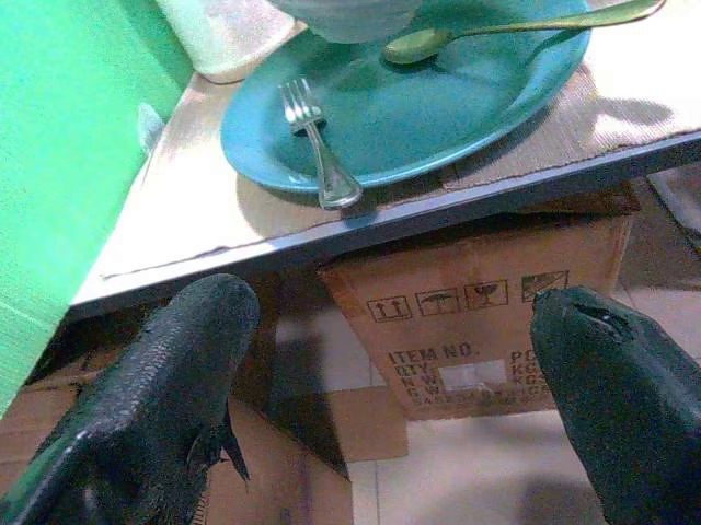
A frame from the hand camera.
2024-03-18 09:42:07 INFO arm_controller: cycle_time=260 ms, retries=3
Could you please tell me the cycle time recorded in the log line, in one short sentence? The recorded cycle time is 260 ms.
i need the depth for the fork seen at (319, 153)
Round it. 0.24 meters
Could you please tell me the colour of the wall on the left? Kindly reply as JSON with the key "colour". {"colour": "green"}
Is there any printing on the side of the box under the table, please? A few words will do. Yes, there is.
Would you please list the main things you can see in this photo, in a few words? Plate, fork, spoon, cardboard boxes, gripper fingers
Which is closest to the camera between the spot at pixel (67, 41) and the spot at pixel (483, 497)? the spot at pixel (67, 41)
